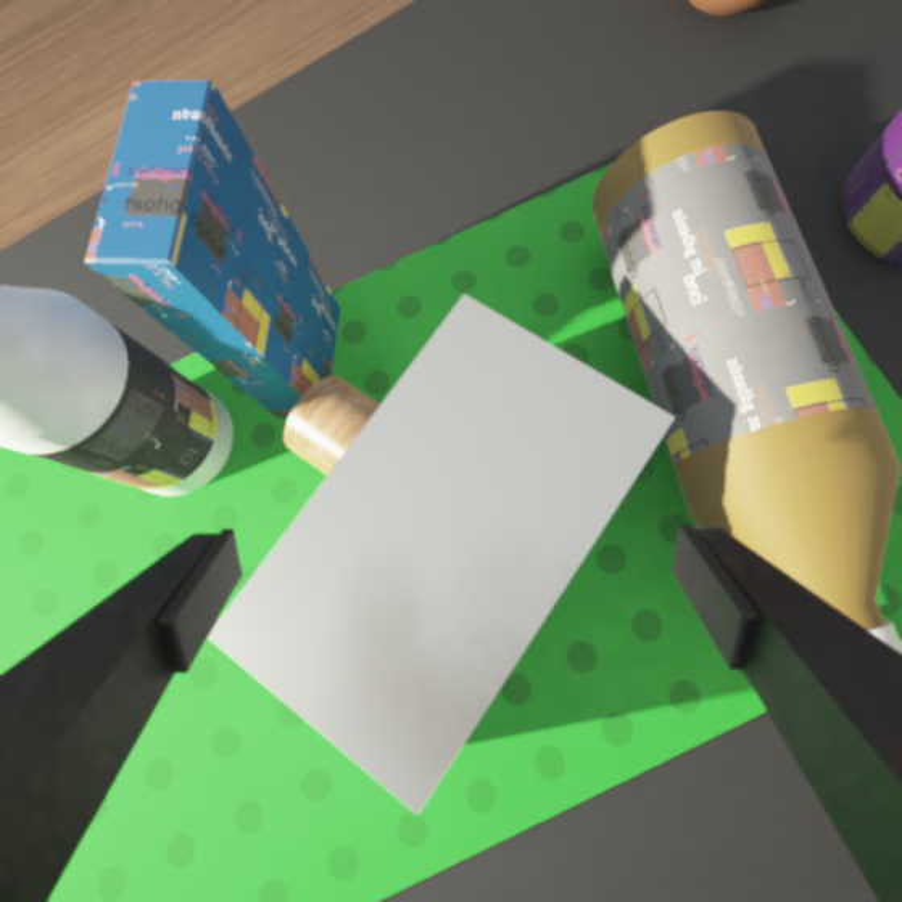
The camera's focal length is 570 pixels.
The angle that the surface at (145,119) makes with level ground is 0°.
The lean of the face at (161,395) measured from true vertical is 0°.
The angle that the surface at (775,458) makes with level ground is 25°.
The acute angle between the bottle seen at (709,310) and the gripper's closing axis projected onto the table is 79°.
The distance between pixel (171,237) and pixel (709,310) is 16 centimeters.
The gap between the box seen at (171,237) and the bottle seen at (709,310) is 12 centimeters.
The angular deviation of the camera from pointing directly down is 16°.
